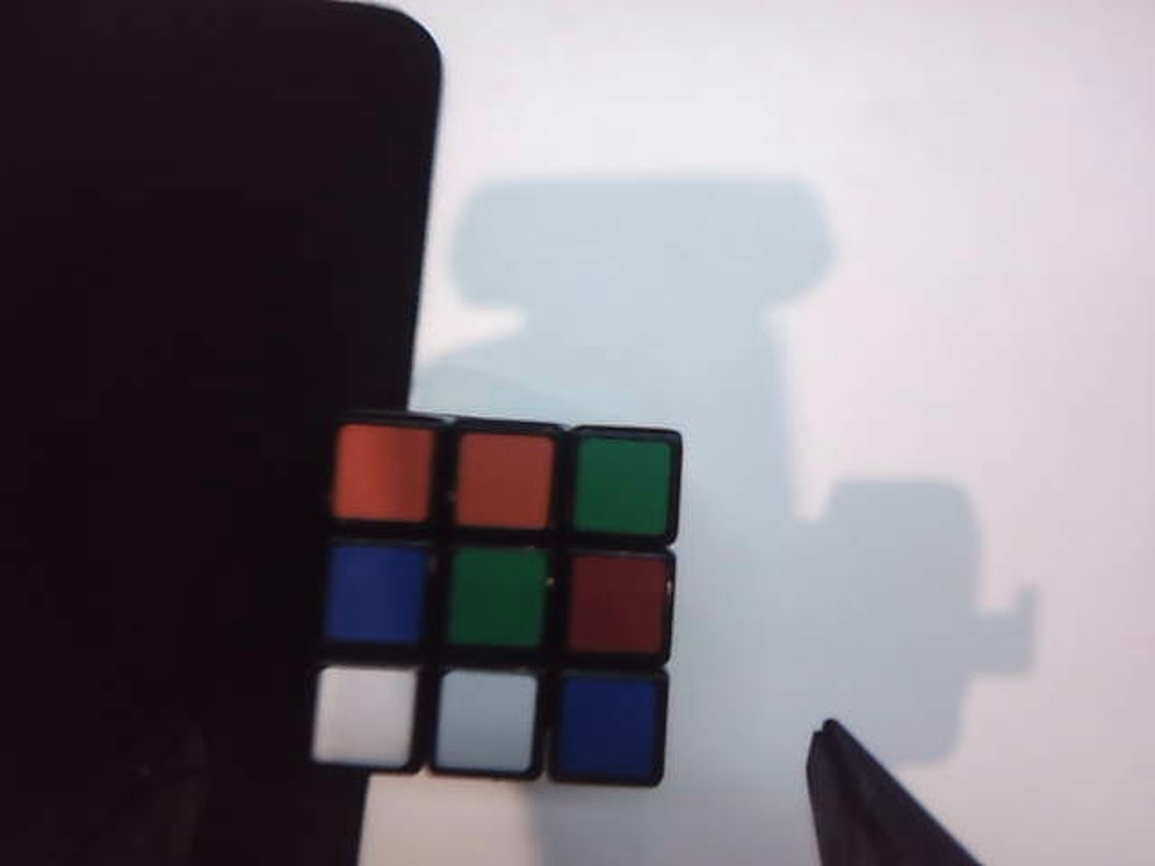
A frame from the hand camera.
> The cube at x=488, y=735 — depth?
12.8 cm.
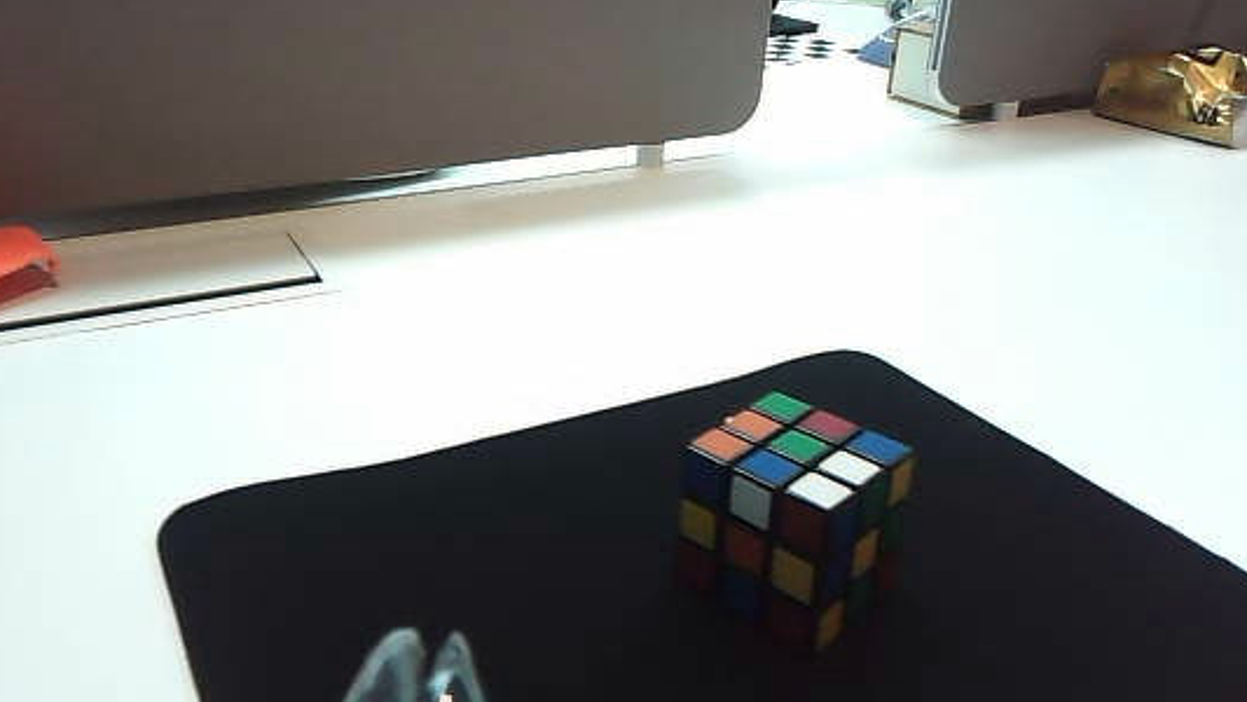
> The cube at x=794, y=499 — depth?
34.1 cm.
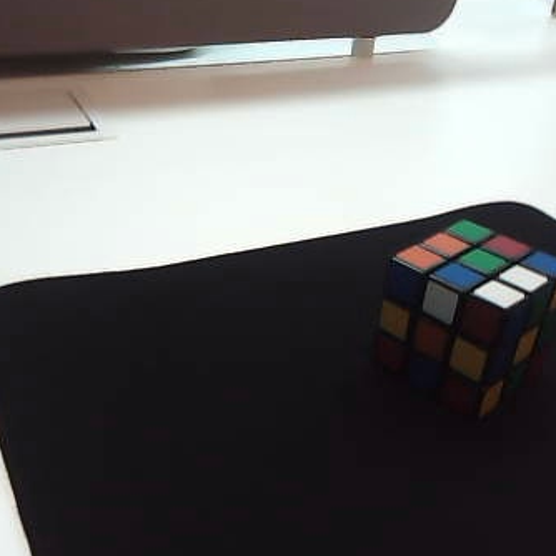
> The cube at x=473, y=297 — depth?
29.9 cm.
